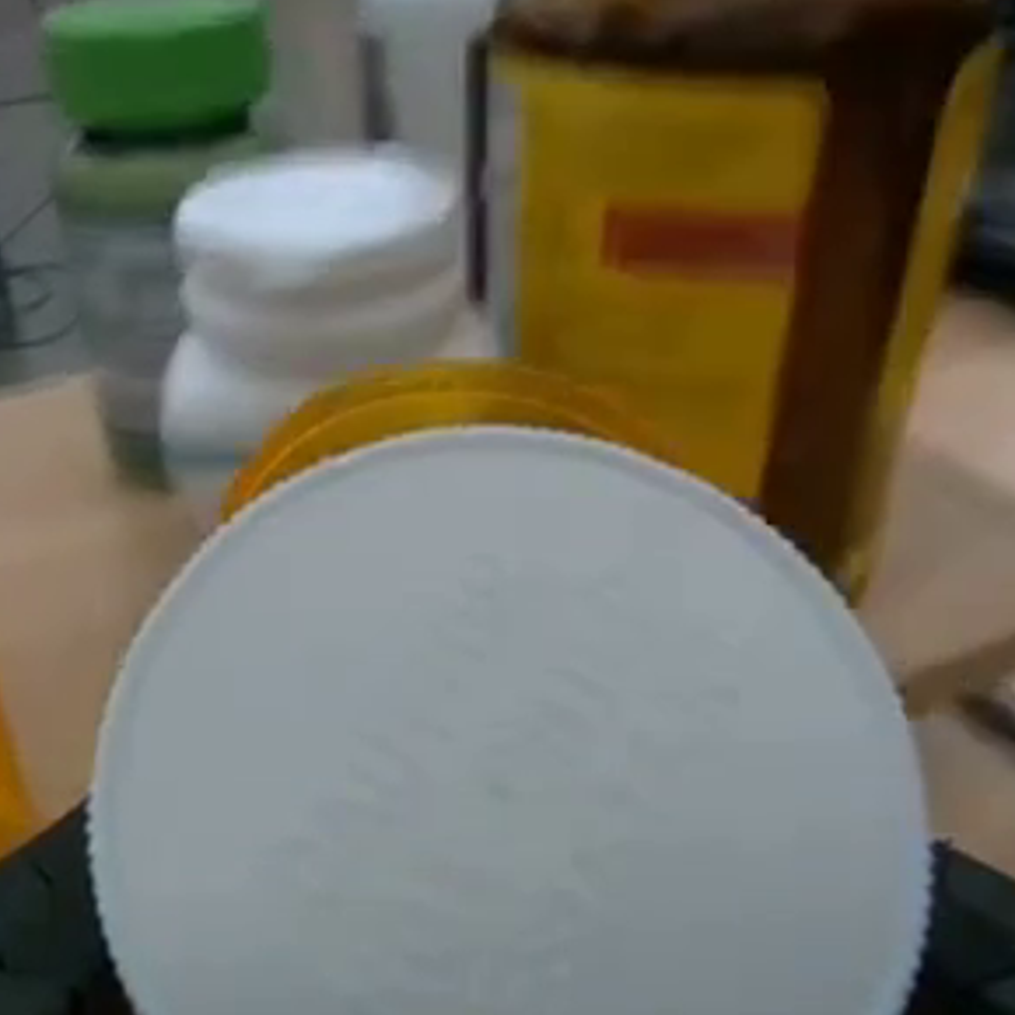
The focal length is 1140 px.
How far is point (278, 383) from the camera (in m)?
0.151
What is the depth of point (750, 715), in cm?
6.1
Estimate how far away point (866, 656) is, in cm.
6.2
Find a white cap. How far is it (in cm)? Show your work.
Location: (505, 810)
Edges: (89, 811), (925, 811)
Span in pixels = 925 - 89 = 836 px
True span ≈ 4.4 cm
Distance from the camera = focal length × true span / span in pixels = 1140 × 4.4 / 836 = 6.0 cm
